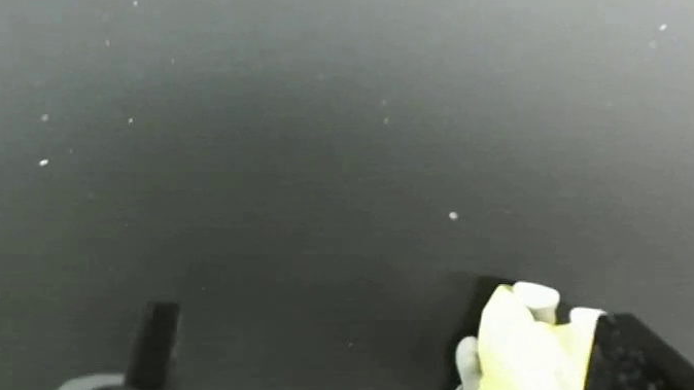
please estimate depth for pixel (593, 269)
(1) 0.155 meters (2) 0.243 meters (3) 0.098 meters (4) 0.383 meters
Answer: 2
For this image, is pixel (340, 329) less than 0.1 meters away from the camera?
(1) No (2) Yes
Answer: 1
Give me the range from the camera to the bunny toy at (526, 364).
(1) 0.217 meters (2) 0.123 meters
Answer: 1
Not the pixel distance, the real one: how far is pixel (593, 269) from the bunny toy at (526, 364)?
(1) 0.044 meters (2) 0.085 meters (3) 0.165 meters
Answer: 1
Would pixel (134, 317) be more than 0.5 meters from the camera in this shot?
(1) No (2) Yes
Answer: 1
